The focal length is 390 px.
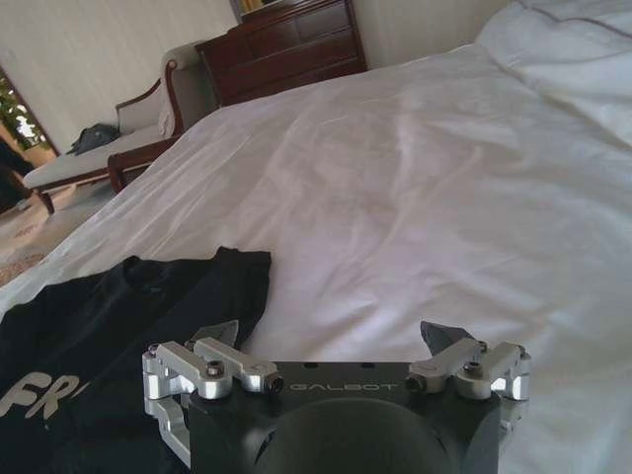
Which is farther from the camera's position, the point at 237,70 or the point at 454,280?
the point at 237,70

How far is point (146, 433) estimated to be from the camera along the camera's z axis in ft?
1.036

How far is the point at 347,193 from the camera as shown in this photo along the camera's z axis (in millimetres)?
575

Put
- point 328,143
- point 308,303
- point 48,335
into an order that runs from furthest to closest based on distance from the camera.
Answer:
1. point 328,143
2. point 48,335
3. point 308,303

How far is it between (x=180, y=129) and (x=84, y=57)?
4.668 ft

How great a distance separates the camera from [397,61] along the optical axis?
10.059 ft

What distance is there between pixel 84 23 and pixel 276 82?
6.057 feet

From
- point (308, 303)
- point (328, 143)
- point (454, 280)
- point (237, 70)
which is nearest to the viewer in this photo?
point (454, 280)

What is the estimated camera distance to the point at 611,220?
1.211 feet

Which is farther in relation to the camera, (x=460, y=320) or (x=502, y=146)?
(x=502, y=146)

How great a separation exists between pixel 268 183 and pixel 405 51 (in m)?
2.828

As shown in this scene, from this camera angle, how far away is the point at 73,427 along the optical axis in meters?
0.344

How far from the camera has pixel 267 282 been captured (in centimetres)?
44.3

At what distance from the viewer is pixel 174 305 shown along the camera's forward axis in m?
0.457

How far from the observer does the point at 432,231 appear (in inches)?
17.09

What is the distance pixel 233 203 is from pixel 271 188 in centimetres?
7.2

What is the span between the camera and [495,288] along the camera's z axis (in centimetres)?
34.6

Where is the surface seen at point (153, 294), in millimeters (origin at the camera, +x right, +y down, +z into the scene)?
(-202, 70, 493)

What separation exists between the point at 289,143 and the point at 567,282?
64.7 centimetres

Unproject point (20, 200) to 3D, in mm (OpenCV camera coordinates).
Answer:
(-3187, -432, 4188)

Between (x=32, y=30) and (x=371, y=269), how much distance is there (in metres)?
4.265

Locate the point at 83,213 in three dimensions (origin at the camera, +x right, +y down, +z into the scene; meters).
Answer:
(-1.909, -0.223, 3.212)
